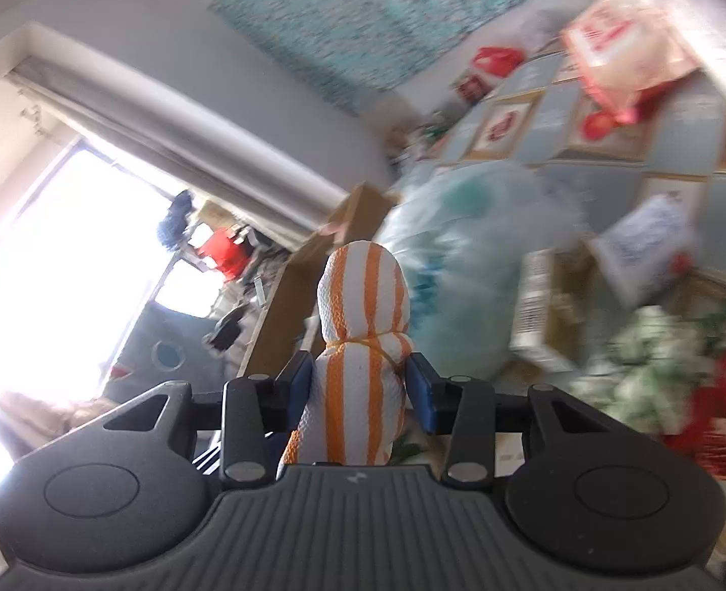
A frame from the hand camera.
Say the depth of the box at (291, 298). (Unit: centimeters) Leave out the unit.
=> 71.9
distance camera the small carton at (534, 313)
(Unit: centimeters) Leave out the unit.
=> 22.5
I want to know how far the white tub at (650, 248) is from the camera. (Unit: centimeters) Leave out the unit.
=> 17.1
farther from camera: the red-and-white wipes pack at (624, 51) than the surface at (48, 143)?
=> no
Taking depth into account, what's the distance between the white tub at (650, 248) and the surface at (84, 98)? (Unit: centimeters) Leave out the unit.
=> 240.0
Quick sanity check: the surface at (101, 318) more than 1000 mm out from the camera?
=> yes
